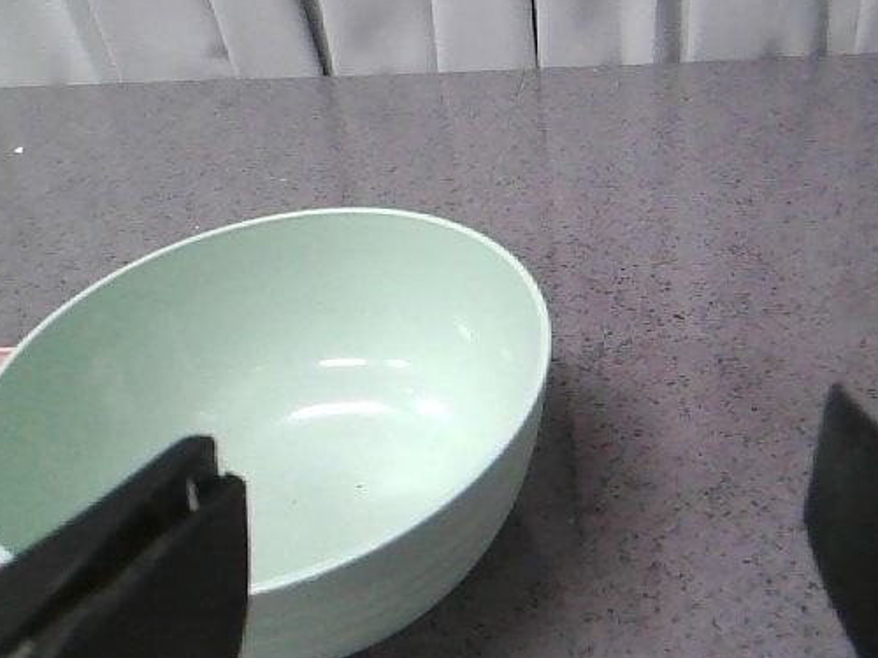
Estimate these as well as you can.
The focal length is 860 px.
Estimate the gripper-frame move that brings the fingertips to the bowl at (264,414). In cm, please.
11.2 cm left, 13.4 cm down and 24.1 cm forward
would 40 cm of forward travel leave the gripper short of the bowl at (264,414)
Nope
